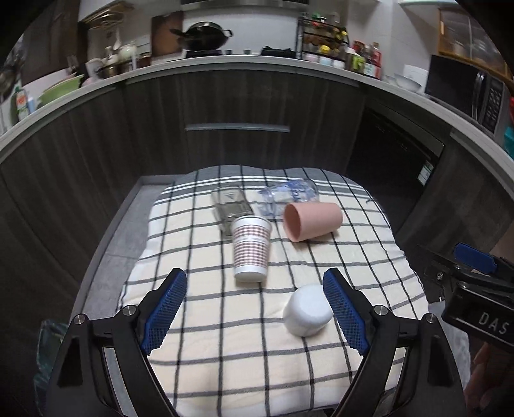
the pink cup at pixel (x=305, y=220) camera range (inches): 13.4
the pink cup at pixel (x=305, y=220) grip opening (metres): 0.067
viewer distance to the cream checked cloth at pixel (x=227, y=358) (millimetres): 224
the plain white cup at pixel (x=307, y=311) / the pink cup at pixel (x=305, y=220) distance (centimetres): 16.6
